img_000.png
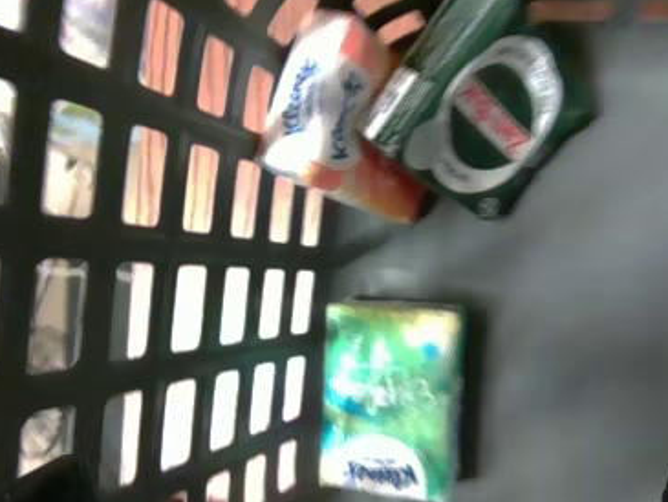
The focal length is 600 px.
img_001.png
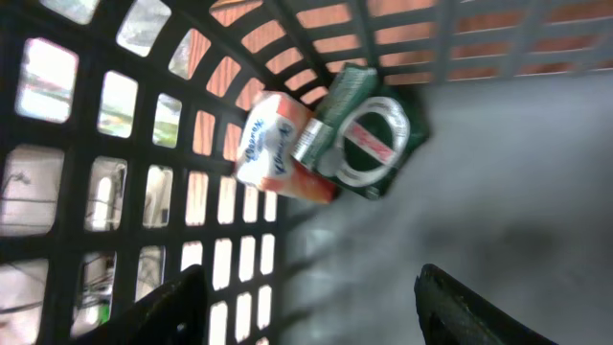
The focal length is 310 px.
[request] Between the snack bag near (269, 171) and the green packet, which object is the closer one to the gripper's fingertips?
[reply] the snack bag
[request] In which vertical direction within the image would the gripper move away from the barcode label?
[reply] down
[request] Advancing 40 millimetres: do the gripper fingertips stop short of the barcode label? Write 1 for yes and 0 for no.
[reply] 1
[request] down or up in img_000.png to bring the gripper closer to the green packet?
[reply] up
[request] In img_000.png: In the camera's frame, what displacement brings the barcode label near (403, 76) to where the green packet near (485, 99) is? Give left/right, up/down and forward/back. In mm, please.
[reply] right: 28 millimetres / down: 6 millimetres / forward: 6 millimetres
